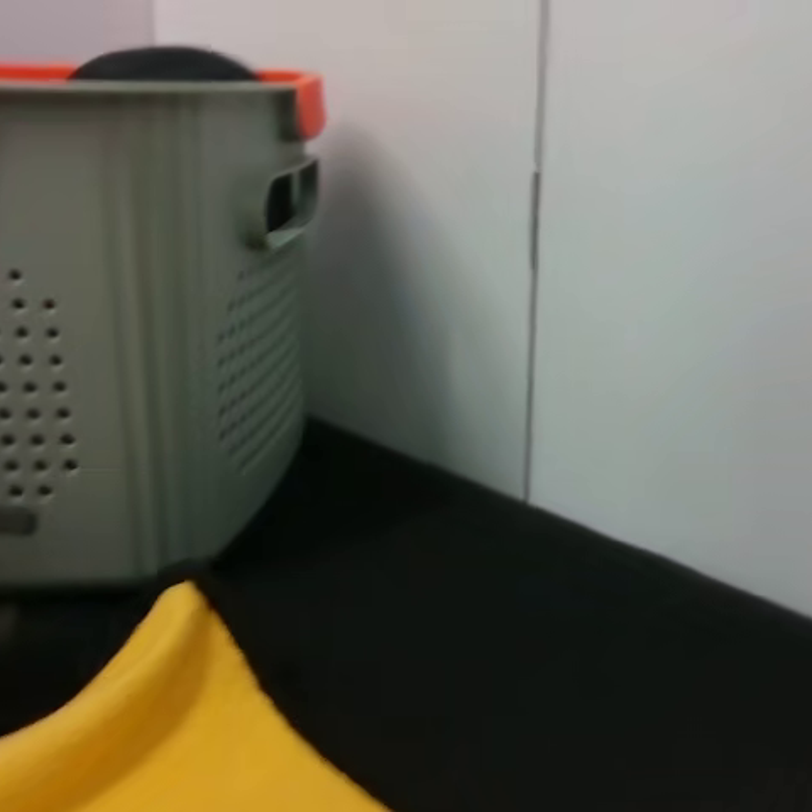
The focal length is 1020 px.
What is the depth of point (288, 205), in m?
0.45
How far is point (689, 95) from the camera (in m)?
0.40
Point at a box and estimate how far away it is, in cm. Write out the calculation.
Pixel: (146, 339)
Edges: (159, 76), (159, 572)
Size in pixels = 572 − 76 = 496 px
Real size ≈ 18.8 cm
Depth = focal length × real size ÷ size in pixels = 1020 × 18.8 ÷ 496 = 38.7 cm
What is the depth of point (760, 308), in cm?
40.4
